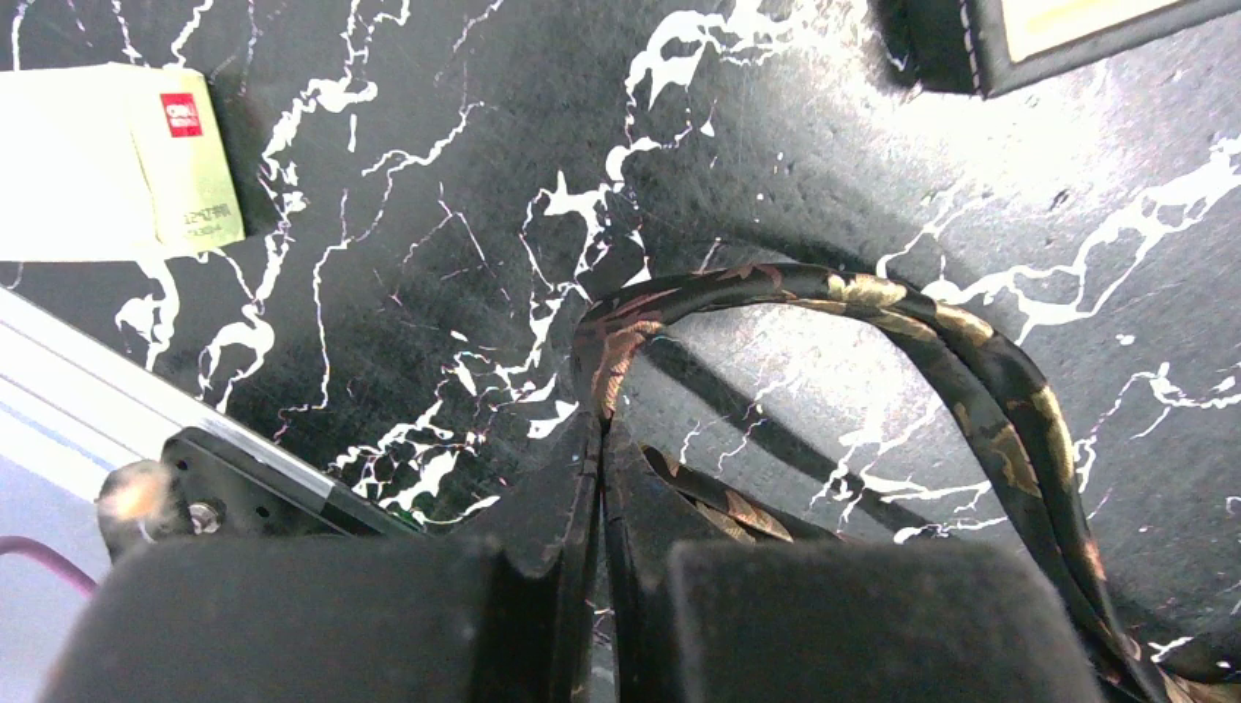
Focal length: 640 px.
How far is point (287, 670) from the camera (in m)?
0.03
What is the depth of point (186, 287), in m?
0.24
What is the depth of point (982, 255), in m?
0.18
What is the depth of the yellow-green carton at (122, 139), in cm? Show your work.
Real size ≈ 5.7 cm
Endpoints: (122, 65), (122, 259)
Size in the image = 259 − 65 = 194 px
Distance = focal length × real size ÷ size in the image = 640 × 5.7 ÷ 194 = 18.8 cm
